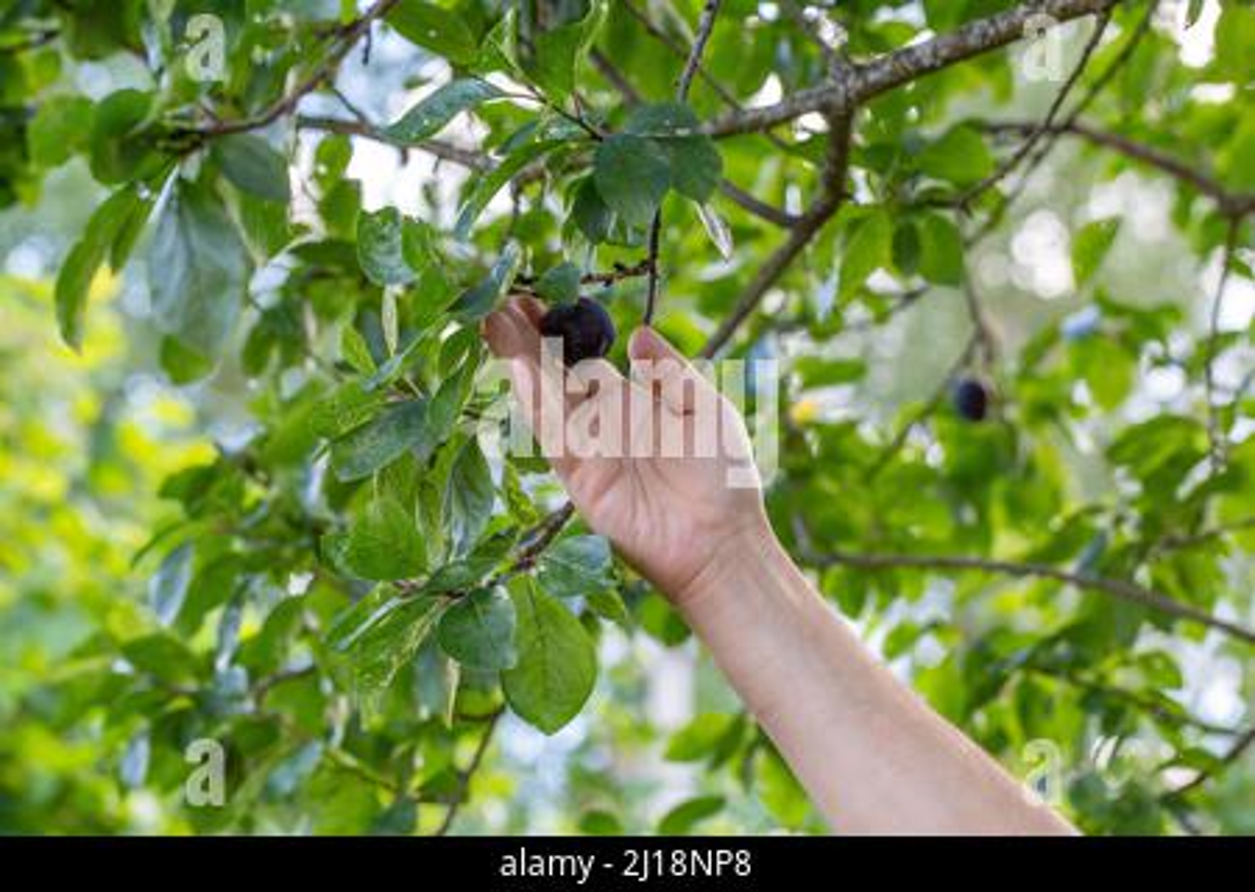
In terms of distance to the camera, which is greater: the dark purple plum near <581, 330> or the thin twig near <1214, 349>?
the thin twig
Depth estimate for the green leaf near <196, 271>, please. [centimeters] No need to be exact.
136 centimeters
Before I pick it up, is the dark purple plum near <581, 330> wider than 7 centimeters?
no
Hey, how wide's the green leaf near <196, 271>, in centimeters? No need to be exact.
5 centimeters
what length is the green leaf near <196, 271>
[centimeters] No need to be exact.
9 centimeters
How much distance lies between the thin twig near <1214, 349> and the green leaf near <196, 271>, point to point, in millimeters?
858 millimeters
